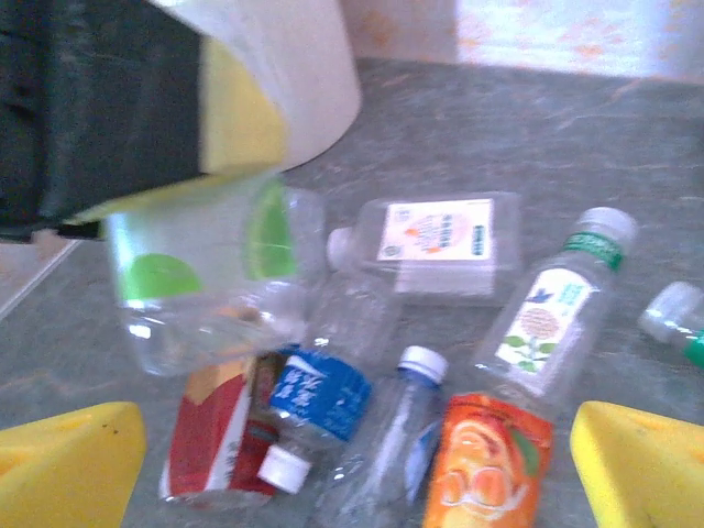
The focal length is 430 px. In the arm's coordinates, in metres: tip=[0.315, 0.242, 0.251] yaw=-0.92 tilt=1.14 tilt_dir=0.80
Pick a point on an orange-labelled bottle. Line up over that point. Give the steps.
Orange-labelled bottle: at (484, 462)
Spot straight below the gripper: (457, 522)
Error right in the picture ≈ 0.019 m
Error up in the picture ≈ 0.027 m
Picture right, in the arm's axes = (cos(yaw), sin(yaw)) = (cos(-0.92), sin(-0.92)) = (0.606, -0.796)
Picture up, in the arm's axes = (-sin(yaw), cos(yaw)) = (0.796, 0.606)
Move = error right × picture right + error up × picture up = 0.019 × (0.606, -0.796) + 0.027 × (0.796, 0.606) = (0.033, 0.001) m
New position = tip + move = (0.315, 0.242) + (0.033, 0.001) = (0.348, 0.243) m
Distance to move = √(0.033² + 0.001²) = 0.033 m
Lined up before the move (within 0.02 m)? 0.033 ≥ 0.02, so no
